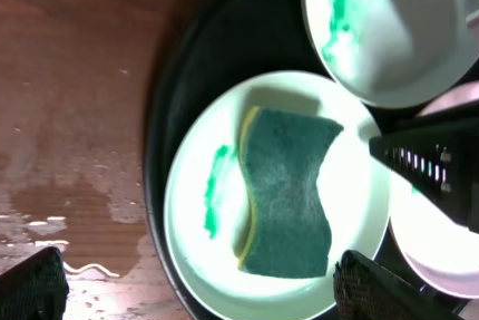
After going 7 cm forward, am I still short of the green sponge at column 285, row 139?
Yes
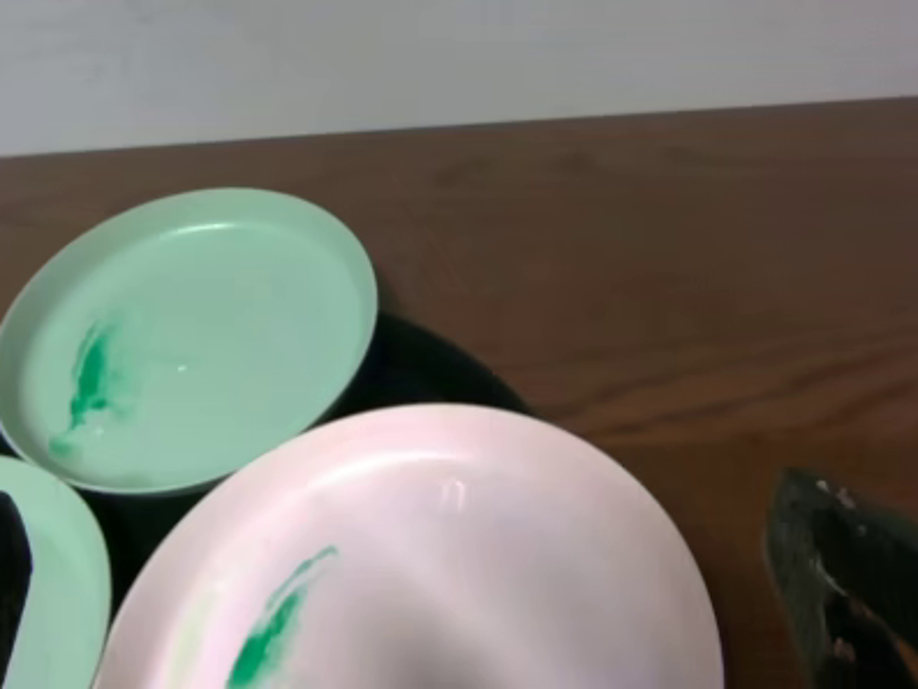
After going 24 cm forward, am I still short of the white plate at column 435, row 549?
No
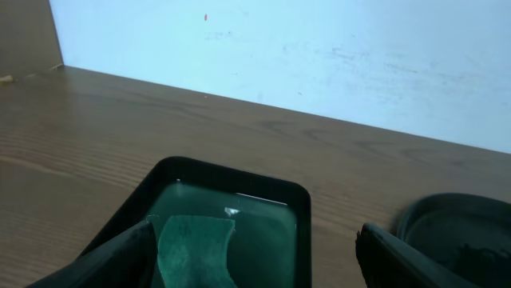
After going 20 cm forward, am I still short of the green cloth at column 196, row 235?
No
